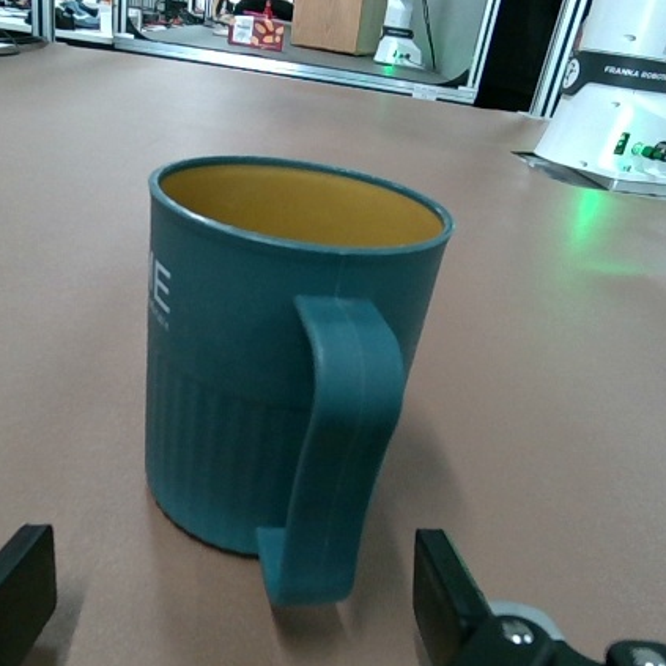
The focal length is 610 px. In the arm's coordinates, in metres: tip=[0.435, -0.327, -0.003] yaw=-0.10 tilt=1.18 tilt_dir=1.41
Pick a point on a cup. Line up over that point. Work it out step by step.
Cup: at (293, 270)
Spot straight below the gripper: (237, 538)
Offset right in the image ≈ 0.005 m
Offset up in the image ≈ 0.000 m
Image right, in the arm's axes = (cos(yaw), sin(yaw)) = (cos(-0.10), sin(-0.10)) = (0.995, -0.100)
Image up, in the arm's axes = (-sin(yaw), cos(yaw)) = (0.100, 0.995)
Move = offset right * image right + offset up * image up = 0.005 * (0.995, -0.100) + 0.000 * (0.100, 0.995) = (0.005, -0.001) m
New position = tip + move = (0.435, -0.327) + (0.005, -0.001) = (0.440, -0.328) m
Distance to move = sqrt(0.005^2 + (-0.001)^2) = 0.005 m
Already lined up (within 0.02 m)? 0.005 < 0.02, so yes
